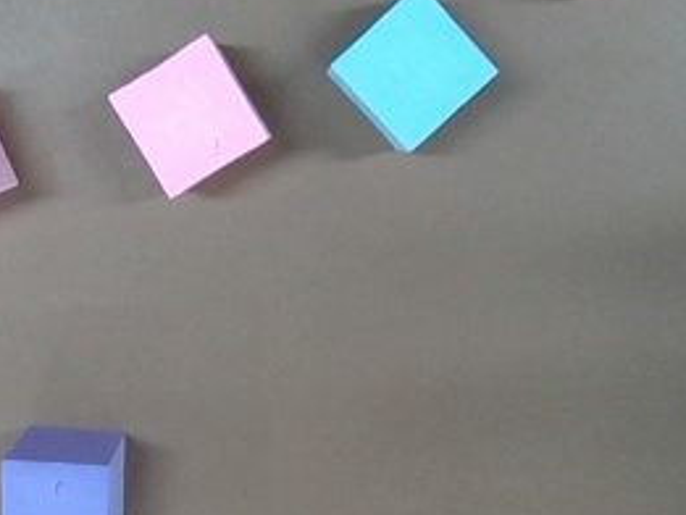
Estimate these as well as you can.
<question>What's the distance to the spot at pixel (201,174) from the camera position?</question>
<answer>Approximately 52.5 centimetres.</answer>
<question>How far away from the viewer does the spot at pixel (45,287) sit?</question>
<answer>It's 58.6 centimetres away.</answer>
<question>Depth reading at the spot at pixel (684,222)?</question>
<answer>Approximately 60.0 centimetres.</answer>
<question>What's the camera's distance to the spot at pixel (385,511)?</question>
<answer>I'd say 61.3 centimetres.</answer>
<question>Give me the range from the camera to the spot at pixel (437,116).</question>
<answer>I'd say 52.4 centimetres.</answer>
